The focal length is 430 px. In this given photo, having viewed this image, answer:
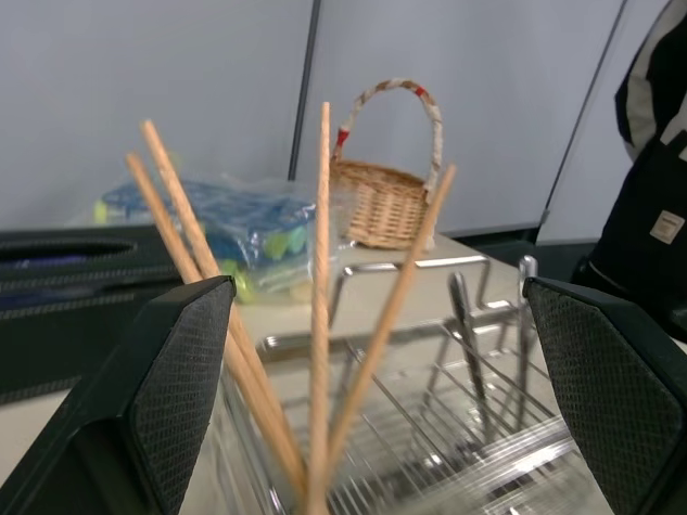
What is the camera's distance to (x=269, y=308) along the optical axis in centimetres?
46.5

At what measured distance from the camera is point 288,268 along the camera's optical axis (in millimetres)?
479

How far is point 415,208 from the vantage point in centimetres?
66.6

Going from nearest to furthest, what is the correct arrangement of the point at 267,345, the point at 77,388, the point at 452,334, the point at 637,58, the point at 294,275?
the point at 77,388
the point at 267,345
the point at 452,334
the point at 294,275
the point at 637,58

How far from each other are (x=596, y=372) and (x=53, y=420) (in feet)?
0.27

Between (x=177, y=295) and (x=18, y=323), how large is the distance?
26.7cm

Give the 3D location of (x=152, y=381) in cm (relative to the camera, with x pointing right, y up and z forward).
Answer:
(-2.7, -1.8, 6.1)

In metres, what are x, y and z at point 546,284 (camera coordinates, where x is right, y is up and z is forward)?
(0.045, -0.006, 0.096)

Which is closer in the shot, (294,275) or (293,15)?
(294,275)

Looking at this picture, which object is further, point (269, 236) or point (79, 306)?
point (269, 236)

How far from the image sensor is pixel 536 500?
193 mm

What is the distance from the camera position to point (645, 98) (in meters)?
0.86

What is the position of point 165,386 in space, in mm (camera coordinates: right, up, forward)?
(-27, -20, 65)

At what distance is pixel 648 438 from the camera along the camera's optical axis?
0.06 meters

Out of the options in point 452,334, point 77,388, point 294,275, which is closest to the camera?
point 77,388

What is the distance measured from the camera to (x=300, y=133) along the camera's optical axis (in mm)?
948

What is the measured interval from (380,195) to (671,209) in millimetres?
553

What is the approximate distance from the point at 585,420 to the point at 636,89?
104.5cm

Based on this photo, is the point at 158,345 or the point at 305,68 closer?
the point at 158,345

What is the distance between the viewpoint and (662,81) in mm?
823

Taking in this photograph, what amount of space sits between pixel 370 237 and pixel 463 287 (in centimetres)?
44.6

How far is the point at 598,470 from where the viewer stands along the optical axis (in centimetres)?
7.3
